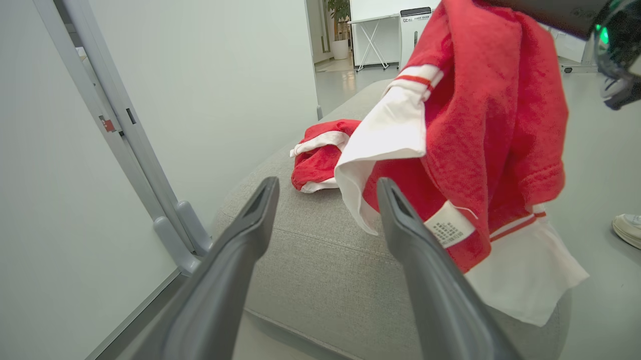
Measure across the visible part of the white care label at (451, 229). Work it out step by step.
Physical span ~ 2.3 cm
Opposite edges: (435, 213), (462, 240)
Span in pixels = sqrt((462 - 435)**2 + (240 - 213)**2) = 38 px
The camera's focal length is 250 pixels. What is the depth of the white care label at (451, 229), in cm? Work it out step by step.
Distance = focal length * physical span / span in pixels = 250 * 2.3 / 38 = 15.1 cm
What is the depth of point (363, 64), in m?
3.768
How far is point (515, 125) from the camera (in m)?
0.138
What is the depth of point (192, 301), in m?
0.057
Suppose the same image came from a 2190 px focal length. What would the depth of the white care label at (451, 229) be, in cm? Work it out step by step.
Distance = focal length * physical span / span in pixels = 2190 * 2.3 / 38 = 132.6 cm
